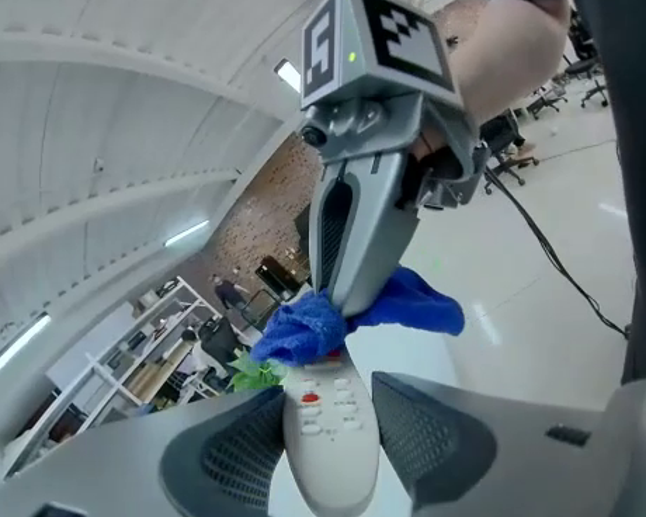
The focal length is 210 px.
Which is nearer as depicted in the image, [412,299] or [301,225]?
[412,299]

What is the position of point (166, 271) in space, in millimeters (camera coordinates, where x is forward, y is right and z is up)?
(4041, -3433, -251)

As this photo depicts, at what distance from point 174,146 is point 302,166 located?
7.722 ft

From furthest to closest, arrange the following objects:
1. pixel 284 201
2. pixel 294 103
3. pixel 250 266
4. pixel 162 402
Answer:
pixel 250 266, pixel 284 201, pixel 294 103, pixel 162 402

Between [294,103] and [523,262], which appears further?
[294,103]

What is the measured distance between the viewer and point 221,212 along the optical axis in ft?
15.186

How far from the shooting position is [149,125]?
1634 millimetres

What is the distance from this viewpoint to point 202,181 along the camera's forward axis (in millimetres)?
3222

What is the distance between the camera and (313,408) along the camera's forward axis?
0.080 meters

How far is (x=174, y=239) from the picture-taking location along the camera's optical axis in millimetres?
3272

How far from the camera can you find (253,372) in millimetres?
455

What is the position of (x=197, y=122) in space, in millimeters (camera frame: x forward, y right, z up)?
(2226, -1578, 1733)

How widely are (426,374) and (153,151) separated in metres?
3.087

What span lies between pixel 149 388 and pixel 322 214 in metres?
3.364

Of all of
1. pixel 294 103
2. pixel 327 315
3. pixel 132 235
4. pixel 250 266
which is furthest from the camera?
pixel 250 266

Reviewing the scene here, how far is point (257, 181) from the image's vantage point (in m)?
4.310

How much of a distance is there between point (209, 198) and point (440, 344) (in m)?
5.014

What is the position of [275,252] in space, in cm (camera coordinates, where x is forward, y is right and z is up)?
(483.6, -108.7, 15.3)

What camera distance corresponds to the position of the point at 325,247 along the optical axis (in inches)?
6.48

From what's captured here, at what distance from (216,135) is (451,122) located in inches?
142.93

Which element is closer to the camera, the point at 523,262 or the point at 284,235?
the point at 523,262

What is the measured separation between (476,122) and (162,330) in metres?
3.775

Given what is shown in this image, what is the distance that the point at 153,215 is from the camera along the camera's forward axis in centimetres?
291.6
